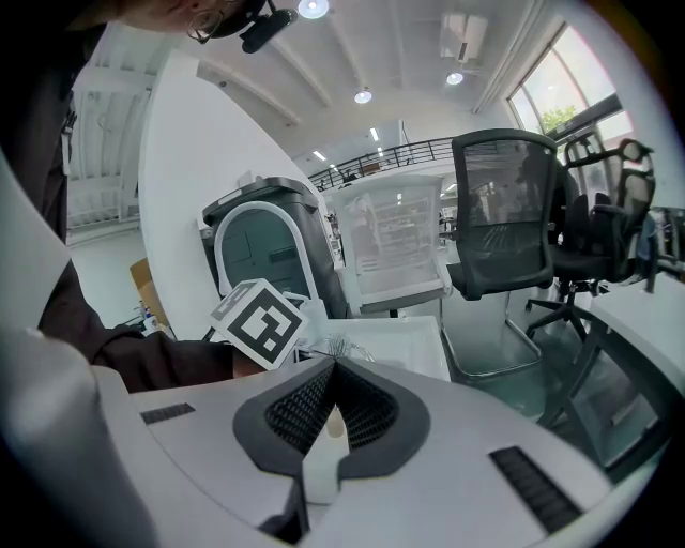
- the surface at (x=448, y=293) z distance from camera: 26.1in
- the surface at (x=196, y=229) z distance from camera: 24.2in
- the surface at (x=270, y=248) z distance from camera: 25.8in
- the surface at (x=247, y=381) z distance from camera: 2.8in
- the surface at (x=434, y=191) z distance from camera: 21.6in
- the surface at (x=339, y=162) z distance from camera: 197.4in
